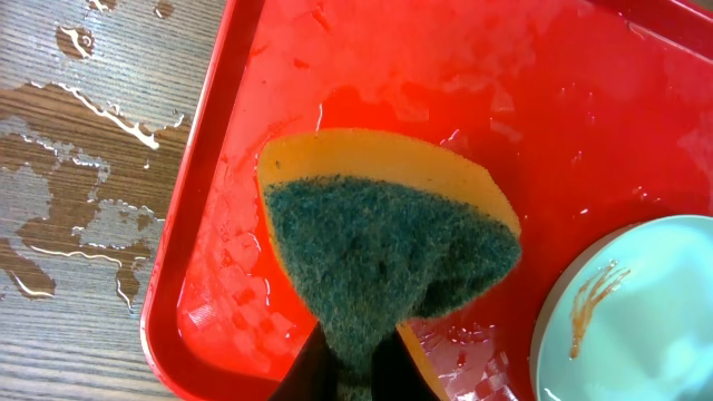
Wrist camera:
For this image, determine the depth of the spot at (208, 250).
1. 498 mm
2. 314 mm
3. 198 mm
4. 789 mm
3
Kindly provide the distance between the spot at (208, 250) and the yellow-orange foam sponge @ (383, 262).
1. 153 mm
2. 293 mm
1
Is the yellow-orange foam sponge @ (383, 262) at less than 32 mm from the camera?
1. No
2. Yes
1
The spot at (126, 89) or the spot at (685, 167), which one's closer?
1. the spot at (126, 89)
2. the spot at (685, 167)
1
What's the extra depth of the spot at (632, 185) beyond the spot at (149, 359)?
1. 49 mm
2. 74 mm
1
What's the distance to the spot at (484, 62) from the camera position?
1. 207 mm
2. 543 mm
3. 128 mm
4. 335 mm
1
Now find how far the spot at (484, 62) is from the spot at (290, 303).
1. 94 mm
2. 49 mm
3. 26 mm
4. 179 mm
4
Could you estimate how far the spot at (290, 303) is from the camera?
1. 386 mm
2. 210 mm
2
